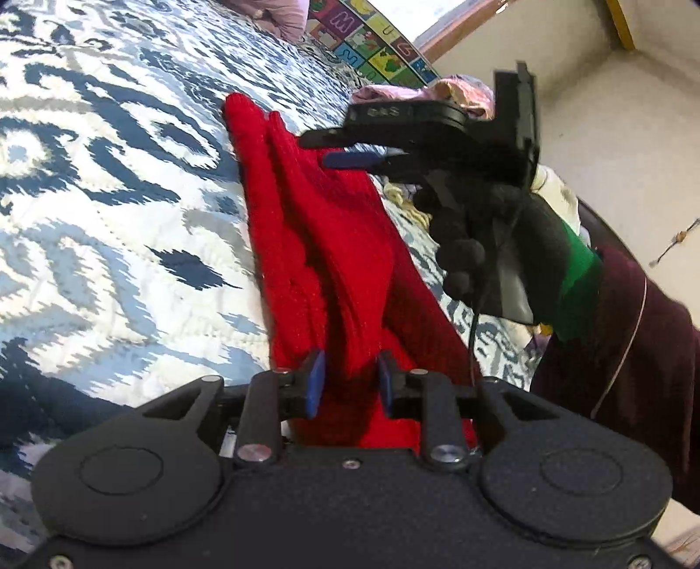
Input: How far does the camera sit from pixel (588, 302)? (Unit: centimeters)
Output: Roughly 18.7 cm.
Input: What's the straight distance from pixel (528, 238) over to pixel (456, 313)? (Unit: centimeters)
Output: Roughly 26.9 cm.
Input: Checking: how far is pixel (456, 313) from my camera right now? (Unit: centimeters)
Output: Roughly 44.5 cm.
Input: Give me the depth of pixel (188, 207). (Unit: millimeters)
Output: Roughly 175 mm.
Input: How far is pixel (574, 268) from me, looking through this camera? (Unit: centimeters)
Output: Roughly 18.8 cm.
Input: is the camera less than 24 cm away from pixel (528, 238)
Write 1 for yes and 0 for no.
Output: 1
